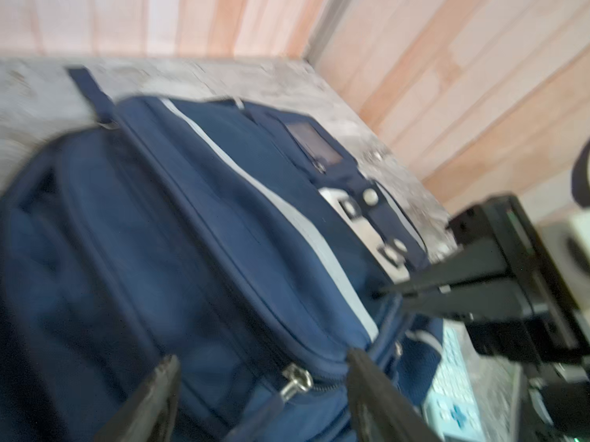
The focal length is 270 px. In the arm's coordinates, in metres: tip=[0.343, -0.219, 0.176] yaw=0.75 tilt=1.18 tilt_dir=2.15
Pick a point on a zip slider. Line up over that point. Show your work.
Zip slider: at (298, 375)
Going straight down, the gripper lands at: (220, 388)
Gap right in the picture ≈ 0.035 m
Gap up in the picture ≈ 0.003 m
Picture right, in the arm's axes = (cos(yaw), sin(yaw)) = (cos(0.75), sin(0.75)) = (0.732, 0.682)
Picture up, in the arm's axes = (-sin(yaw), cos(yaw)) = (-0.682, 0.732)
Move = gap right * picture right + gap up * picture up = 0.035 * (0.732, 0.682) + 0.003 * (-0.682, 0.732) = (0.024, 0.026) m
Target = tip + move = (0.343, -0.219) + (0.024, 0.026) = (0.367, -0.193) m
Distance to move = sqrt(0.024^2 + 0.026^2) = 0.035 m
Lined up before moving (within 0.02 m)? 0.035 >= 0.02, so no
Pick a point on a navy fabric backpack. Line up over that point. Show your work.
Navy fabric backpack: at (179, 232)
Going straight down, the gripper lands at: (220, 388)
Gap right in the picture ≈ -0.035 m
Gap up in the picture ≈ 0.076 m
Picture right, in the arm's axes = (cos(yaw), sin(yaw)) = (cos(0.75), sin(0.75)) = (0.732, 0.682)
Picture up, in the arm's axes = (-sin(yaw), cos(yaw)) = (-0.682, 0.732)
Move = gap right * picture right + gap up * picture up = -0.035 * (0.732, 0.682) + 0.076 * (-0.682, 0.732) = (-0.077, 0.032) m
Target = tip + move = (0.343, -0.219) + (-0.077, 0.032) = (0.266, -0.187) m
Distance to move = sqrt((-0.077)^2 + 0.032^2) = 0.083 m
Lined up before moving (within 0.02 m)? 0.083 >= 0.02, so no
